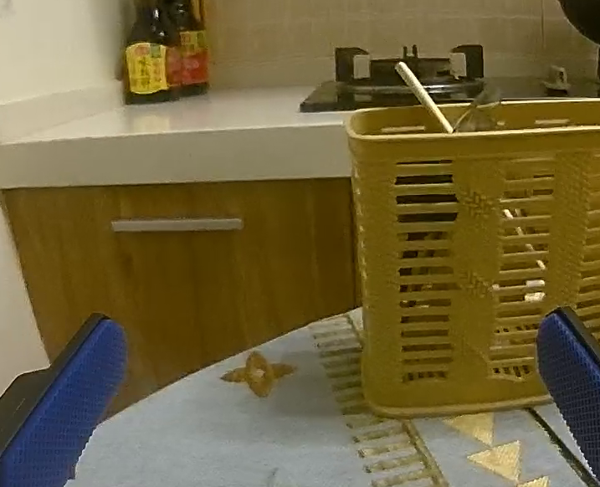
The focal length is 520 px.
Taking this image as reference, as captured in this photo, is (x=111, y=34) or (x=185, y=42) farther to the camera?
(x=185, y=42)

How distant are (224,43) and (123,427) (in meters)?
0.91

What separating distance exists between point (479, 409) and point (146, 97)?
739mm

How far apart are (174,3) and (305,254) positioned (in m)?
0.60

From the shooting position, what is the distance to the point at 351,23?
0.97 metres

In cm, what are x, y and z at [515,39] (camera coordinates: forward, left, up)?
(94.4, -44.8, 41.7)

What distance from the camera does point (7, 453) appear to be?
6.5 centimetres

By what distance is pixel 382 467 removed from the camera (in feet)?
0.75

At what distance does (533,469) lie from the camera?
20.8 cm

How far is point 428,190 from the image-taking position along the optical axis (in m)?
0.21

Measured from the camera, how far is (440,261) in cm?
22.2

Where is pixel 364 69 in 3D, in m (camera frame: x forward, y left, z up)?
(0.756, -0.098, 0.266)

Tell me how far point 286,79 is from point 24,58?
579 mm

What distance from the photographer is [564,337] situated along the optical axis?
0.293 feet

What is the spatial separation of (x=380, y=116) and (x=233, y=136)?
0.767ft

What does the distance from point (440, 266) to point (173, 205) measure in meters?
0.35

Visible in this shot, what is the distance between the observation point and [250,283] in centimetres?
53.7

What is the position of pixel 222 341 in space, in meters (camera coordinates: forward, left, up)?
(0.573, 0.088, -0.112)

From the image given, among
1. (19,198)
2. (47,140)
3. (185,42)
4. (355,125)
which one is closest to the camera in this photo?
(355,125)

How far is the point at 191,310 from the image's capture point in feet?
1.84

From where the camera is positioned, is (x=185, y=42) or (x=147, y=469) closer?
(x=147, y=469)

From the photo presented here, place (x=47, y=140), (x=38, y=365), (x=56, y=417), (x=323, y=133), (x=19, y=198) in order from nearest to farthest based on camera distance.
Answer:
(x=56, y=417) → (x=323, y=133) → (x=47, y=140) → (x=19, y=198) → (x=38, y=365)

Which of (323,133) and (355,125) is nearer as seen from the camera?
(355,125)
